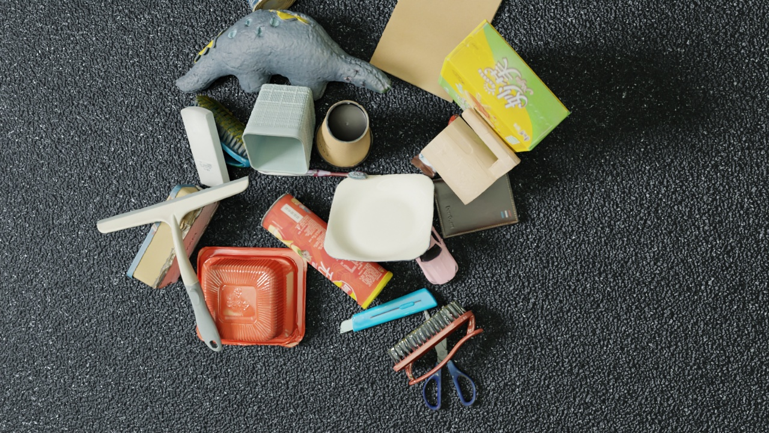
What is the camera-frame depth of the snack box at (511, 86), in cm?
76.2
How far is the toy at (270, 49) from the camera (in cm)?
86.1
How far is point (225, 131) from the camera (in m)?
0.87
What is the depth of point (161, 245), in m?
0.86
